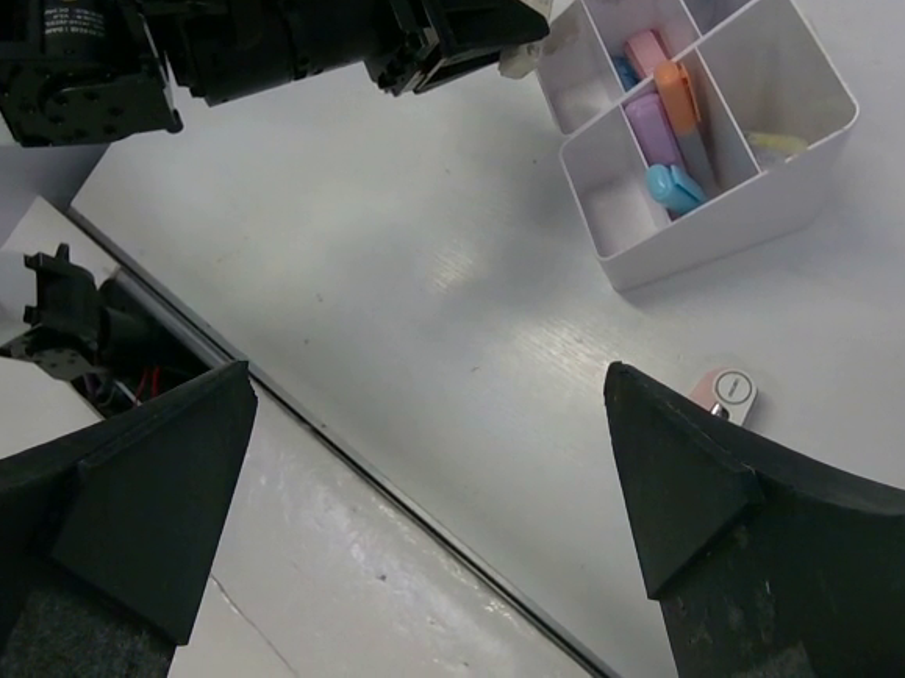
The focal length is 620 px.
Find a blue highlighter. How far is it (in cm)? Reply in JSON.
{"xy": [676, 192], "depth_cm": 34.5}
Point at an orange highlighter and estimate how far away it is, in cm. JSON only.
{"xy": [676, 88], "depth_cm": 35.9}
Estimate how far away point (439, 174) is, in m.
0.540
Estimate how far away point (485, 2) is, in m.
0.326
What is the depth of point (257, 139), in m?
0.638
